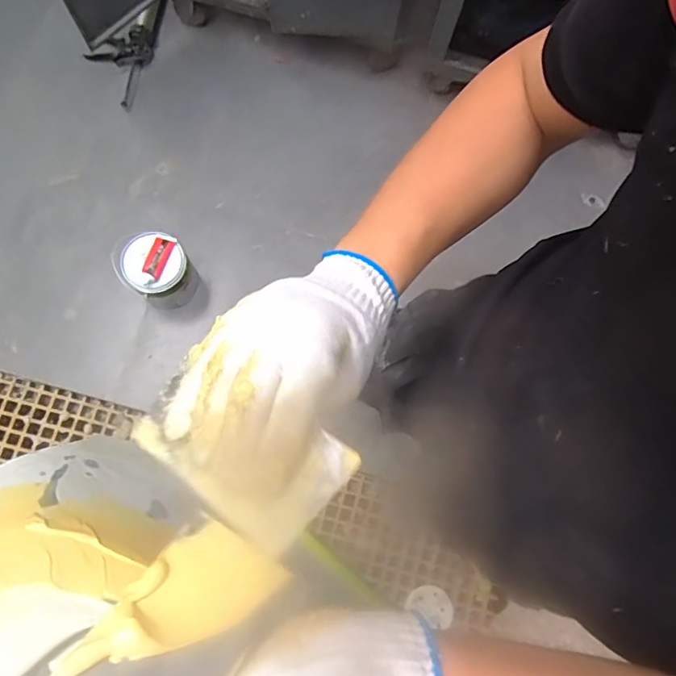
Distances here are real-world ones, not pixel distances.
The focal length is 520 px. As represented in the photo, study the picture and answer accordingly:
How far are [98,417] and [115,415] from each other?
0.149 ft

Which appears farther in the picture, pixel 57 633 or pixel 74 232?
pixel 74 232

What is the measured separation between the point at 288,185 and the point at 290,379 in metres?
1.342

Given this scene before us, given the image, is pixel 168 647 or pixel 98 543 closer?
pixel 168 647

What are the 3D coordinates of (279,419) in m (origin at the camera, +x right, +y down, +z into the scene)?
(-0.032, 0.045, 0.281)

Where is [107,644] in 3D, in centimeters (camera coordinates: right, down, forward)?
(-10.5, 13.9, 23.4)

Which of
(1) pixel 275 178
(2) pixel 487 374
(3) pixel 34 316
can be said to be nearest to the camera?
(2) pixel 487 374

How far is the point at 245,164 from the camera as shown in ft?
5.030

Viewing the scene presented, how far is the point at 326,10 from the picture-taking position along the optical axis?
127.5cm

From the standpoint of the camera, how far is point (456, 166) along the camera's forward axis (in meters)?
0.366

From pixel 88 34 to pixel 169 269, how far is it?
2.330 feet

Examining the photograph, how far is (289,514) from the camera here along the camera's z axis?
285mm

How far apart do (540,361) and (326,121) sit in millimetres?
1388

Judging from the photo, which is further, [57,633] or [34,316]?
[34,316]

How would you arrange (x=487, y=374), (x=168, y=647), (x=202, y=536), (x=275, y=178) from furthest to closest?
(x=275, y=178) > (x=487, y=374) > (x=202, y=536) > (x=168, y=647)

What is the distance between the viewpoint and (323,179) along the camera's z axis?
1545mm

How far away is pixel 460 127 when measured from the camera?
1.255ft

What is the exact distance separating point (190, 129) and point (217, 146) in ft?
0.304

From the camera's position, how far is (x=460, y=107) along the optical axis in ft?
1.282

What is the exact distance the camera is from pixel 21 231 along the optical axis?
4.571ft

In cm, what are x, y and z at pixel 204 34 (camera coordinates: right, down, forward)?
(-42.0, -95.5, 162.0)

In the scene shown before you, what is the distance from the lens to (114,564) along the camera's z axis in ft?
1.111

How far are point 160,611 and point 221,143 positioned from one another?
4.915 feet
